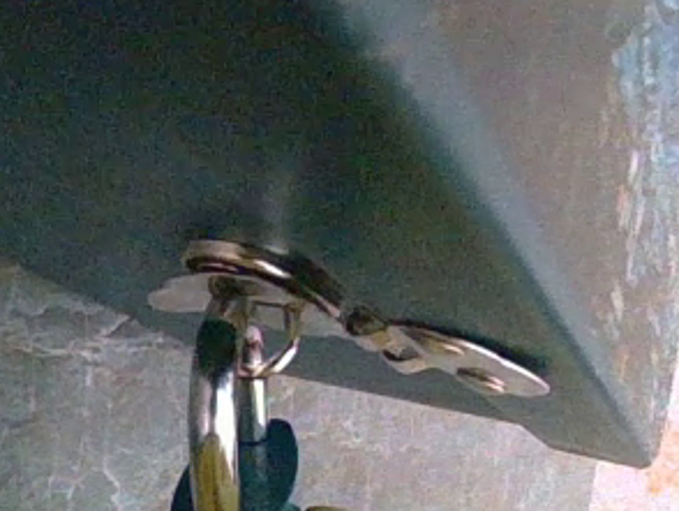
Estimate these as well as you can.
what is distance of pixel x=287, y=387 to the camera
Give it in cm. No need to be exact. 20 centimeters
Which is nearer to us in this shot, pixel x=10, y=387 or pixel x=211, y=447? pixel x=211, y=447
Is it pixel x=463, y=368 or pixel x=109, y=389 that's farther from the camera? pixel x=109, y=389
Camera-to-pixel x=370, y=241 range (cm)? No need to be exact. 6 centimeters
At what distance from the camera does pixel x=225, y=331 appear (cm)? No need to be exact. 8 centimeters
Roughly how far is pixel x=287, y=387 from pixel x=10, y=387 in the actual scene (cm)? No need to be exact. 8 centimeters
